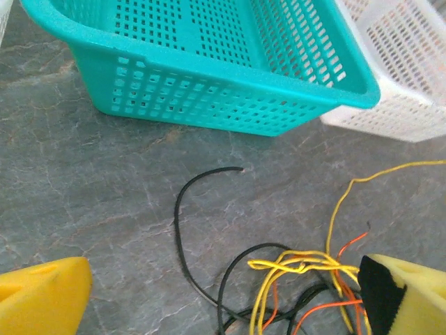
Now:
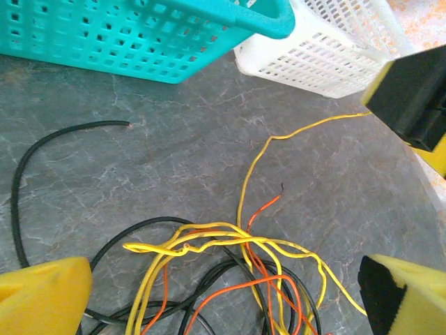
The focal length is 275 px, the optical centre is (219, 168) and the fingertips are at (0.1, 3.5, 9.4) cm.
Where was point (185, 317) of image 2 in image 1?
[289, 326]
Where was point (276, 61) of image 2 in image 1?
[357, 115]
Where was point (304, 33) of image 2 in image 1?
[385, 95]
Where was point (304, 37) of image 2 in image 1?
[385, 97]
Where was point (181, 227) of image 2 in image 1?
[283, 252]
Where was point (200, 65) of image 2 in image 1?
[296, 124]
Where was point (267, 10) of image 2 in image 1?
[356, 87]
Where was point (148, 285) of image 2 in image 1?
[264, 294]
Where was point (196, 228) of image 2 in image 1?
[295, 254]
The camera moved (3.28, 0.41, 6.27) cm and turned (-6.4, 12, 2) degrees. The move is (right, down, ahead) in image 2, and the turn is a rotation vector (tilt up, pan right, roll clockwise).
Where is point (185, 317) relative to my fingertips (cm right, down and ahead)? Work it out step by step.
Same point in image 1: (289, 326)
Lens distortion: small
Corrected for the turn = (289, 326) rotated by (6.4, -12, -2) degrees = (232, 282)
Parallax in x = 232 - 185 = 47 px
Pixels from centre = 232 - 219 = 13 px
Depth = (focal length * move right - pixels from centre * move ahead) / parallax = (275 * 3.28 - 13 * 6.27) / 47 = (902 - 81.51) / 47 = 820.49 / 47 = 17.5 cm
Right of the camera ~ -2.2 cm
Down from the camera ~ 9.7 cm
From the fingertips = (right, down, depth) - fingertips = (-2.2, 9.7, 17.5) - (0.1, 3.5, 9.4) = (-2.3, 6.2, 8.1) cm
Between the fingers? no
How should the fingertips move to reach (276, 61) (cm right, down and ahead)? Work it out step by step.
Same point in image 1: (357, 115)
Lens distortion: small
Corrected for the turn = (357, 115) rotated by (6.4, -12, -2) degrees = (291, 84)
Parallax in y = 84 - 61 = 23 px
Pixels from centre = 84 - 168 = -84 px
Depth = (focal length * move down - pixels from centre * move ahead) / parallax = (275 * 0.41 - (-84) * 6.27) / 23 = (112.75 - (-526.68)) / 23 = 639.43 / 23 = 27.8 cm
Right of the camera = (x - centre x) * depth / focal length = (276 - 219) * 27.8 / 275 = 5.8 cm
Down from the camera = (y - centre y) * depth / focal length = (61 - 168) * 27.8 / 275 = -10.8 cm
From the fingertips = (right, down, depth) - fingertips = (5.8, -10.8, 27.8) - (0.1, 3.5, 9.4) = (5.7, -14.3, 18.4) cm
Between the fingers? no
